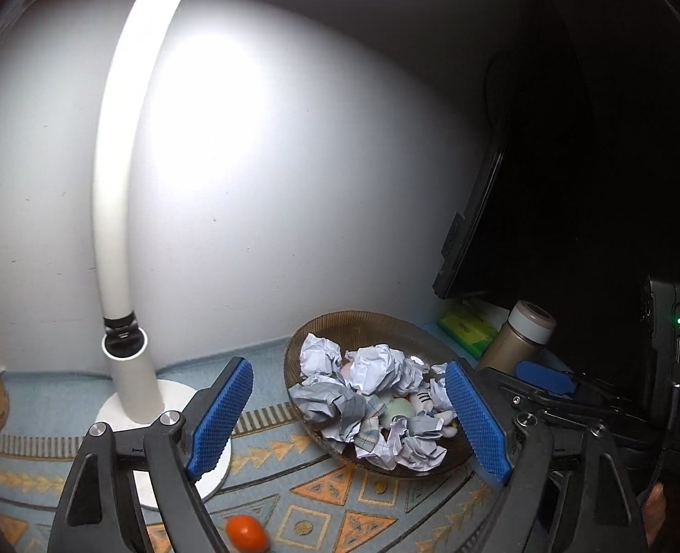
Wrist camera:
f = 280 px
From the surface at (167, 351) to the tan flask at (519, 340) it is 442 millimetres.
The green pack at (467, 330) lies at roughly 558 millimetres from the camera.
From the camera's viewpoint, the closer of the surface at (296, 315) and the white desk lamp at (120, 253) is the white desk lamp at (120, 253).
Between the surface at (256, 493) and the tan flask at (519, 340), the nearer to the camera turns out to be the surface at (256, 493).
The actual distance between the green pack at (467, 330) and the white desk lamp at (120, 253) is close to 604 millimetres.
The Euclidean distance from the surface at (296, 315) to the surface at (125, 305) measures 237 millimetres.
